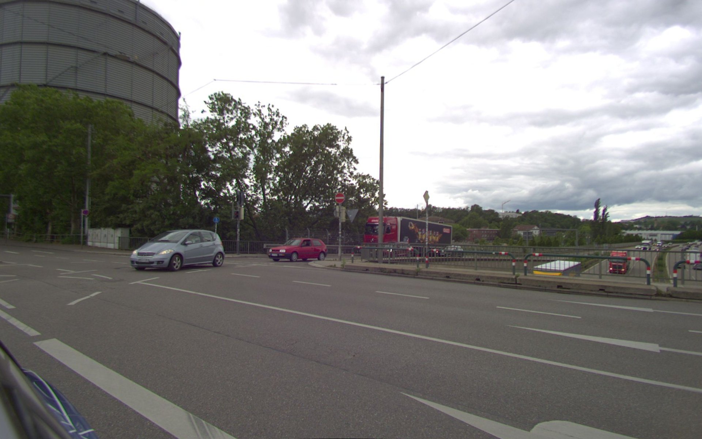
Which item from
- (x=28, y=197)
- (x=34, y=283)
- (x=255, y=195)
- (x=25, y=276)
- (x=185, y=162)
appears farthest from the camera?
(x=28, y=197)

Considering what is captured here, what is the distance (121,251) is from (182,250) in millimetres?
16544

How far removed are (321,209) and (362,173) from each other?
971 cm

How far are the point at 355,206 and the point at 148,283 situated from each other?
33.8 m

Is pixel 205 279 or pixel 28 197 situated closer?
pixel 205 279

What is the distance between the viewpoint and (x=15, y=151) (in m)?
30.2

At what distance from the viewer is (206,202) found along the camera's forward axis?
3336 cm

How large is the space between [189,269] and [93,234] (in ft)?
74.7

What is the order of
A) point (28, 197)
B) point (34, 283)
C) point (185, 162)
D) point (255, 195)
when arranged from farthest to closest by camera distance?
point (28, 197) > point (255, 195) > point (185, 162) > point (34, 283)

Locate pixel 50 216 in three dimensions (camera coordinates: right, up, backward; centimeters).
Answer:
(-2987, 21, -3691)

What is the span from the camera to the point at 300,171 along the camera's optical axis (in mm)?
34812

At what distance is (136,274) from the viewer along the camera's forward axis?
12.2 m

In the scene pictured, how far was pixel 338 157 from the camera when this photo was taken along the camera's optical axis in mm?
42120

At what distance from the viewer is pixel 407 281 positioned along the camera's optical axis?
12.1m

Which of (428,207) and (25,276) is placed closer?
(25,276)

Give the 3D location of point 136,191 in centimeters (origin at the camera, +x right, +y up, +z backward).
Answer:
(-1698, 207, -2958)

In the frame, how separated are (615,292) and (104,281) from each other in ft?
46.4

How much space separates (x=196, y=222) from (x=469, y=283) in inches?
900

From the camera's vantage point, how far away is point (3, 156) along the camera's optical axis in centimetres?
3080

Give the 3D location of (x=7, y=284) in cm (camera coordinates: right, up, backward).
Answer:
(-887, -168, -956)

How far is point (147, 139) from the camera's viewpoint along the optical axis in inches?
1235

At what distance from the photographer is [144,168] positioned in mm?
27980

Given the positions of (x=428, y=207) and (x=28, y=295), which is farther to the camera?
(x=428, y=207)
